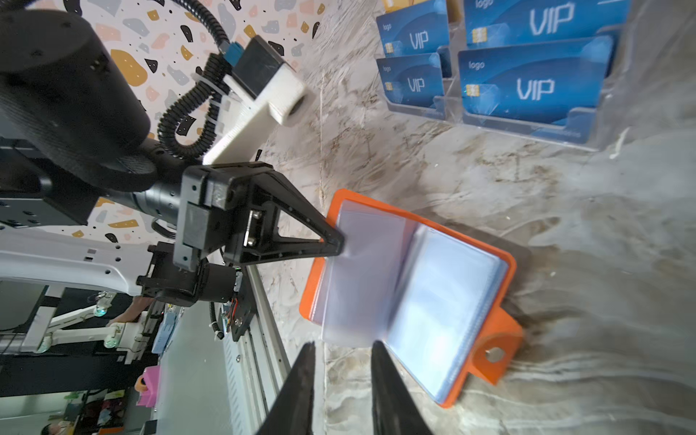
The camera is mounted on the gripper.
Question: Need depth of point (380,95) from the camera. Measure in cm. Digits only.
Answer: 31.7

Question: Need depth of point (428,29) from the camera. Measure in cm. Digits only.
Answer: 19.9

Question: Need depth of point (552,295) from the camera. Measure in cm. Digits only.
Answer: 13.8

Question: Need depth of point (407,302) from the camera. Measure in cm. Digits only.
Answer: 18.0

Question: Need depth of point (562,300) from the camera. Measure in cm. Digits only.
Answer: 13.4

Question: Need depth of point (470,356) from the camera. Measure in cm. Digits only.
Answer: 13.9

